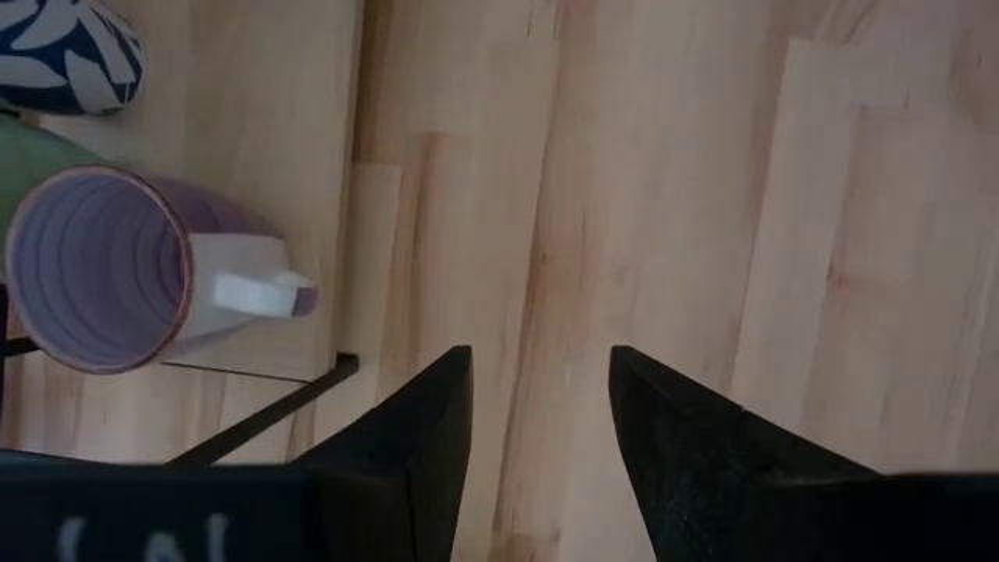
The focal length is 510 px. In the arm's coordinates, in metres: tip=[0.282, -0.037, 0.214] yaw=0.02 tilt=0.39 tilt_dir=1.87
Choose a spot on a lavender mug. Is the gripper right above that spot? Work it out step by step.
Lavender mug: pixel (110, 266)
Where the gripper would land: (558, 324)
Gap right in the picture ≈ -0.214 m
Gap up in the picture ≈ 0.032 m
Picture right, in the arm's axes = (cos(yaw), sin(yaw)) = (cos(0.02), sin(0.02)) = (1.000, 0.020)
Picture up, in the arm's axes = (-sin(yaw), cos(yaw)) = (-0.020, 1.000)
Move = gap right × picture right + gap up × picture up = -0.214 × (1.000, 0.020) + 0.032 × (-0.020, 1.000) = (-0.215, 0.028) m
New position = tip + move = (0.282, -0.037) + (-0.215, 0.028) = (0.067, -0.009) m
Length of the move = √((-0.215)² + 0.028²) = 0.217 m
Lined up (within 0.02 m)? 0.217 ≥ 0.02, so no
